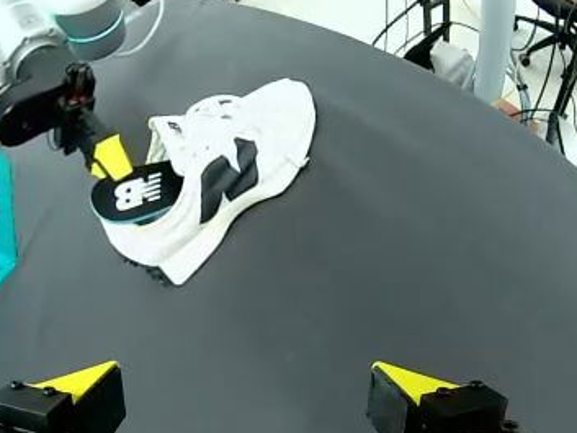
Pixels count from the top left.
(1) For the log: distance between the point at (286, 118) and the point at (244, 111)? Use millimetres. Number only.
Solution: 48
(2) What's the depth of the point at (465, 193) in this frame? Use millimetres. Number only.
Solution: 335
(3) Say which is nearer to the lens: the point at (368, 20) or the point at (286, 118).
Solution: point at (286, 118)
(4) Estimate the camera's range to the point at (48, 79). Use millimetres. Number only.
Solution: 264
